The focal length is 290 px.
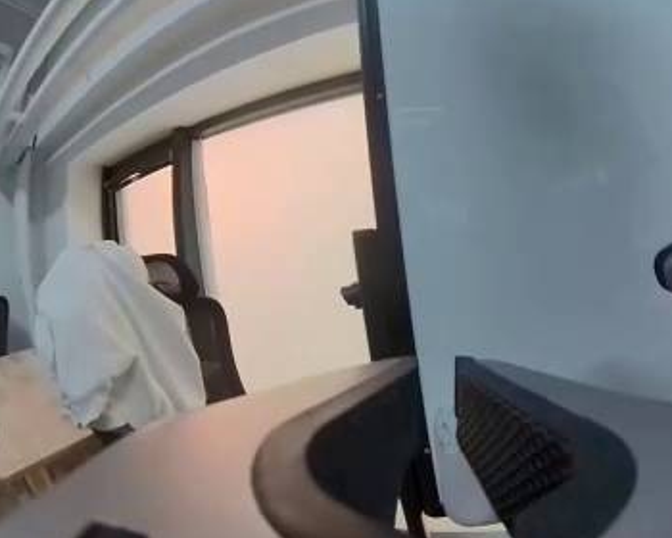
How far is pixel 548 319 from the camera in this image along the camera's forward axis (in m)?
0.21

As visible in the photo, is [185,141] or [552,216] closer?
[552,216]

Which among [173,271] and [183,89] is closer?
[173,271]

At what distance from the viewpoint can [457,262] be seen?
0.23 m

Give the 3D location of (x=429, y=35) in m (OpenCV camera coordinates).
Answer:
(0.072, -0.212, 0.202)

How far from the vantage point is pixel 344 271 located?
3.989 feet

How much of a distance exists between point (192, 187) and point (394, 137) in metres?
1.50

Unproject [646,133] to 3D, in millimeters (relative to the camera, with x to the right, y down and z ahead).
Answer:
(286, -122, 150)

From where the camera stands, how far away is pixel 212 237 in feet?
4.93

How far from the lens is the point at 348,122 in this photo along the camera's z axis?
1103 mm

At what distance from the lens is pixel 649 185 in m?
0.16

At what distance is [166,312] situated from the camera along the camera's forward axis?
737 mm

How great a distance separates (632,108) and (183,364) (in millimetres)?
968

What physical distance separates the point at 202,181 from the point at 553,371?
5.353ft

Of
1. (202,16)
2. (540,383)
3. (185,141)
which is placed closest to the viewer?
(540,383)

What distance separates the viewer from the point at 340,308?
125.1cm

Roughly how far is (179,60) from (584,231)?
1.50 metres

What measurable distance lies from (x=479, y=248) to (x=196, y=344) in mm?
913

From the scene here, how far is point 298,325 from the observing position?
135.5 cm

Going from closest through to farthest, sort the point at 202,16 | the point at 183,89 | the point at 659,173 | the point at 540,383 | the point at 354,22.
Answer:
the point at 540,383
the point at 659,173
the point at 354,22
the point at 202,16
the point at 183,89

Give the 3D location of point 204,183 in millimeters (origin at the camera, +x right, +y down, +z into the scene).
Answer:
(-691, -412, 1475)

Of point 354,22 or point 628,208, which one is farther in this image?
point 354,22

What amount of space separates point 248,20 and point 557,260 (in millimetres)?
1233
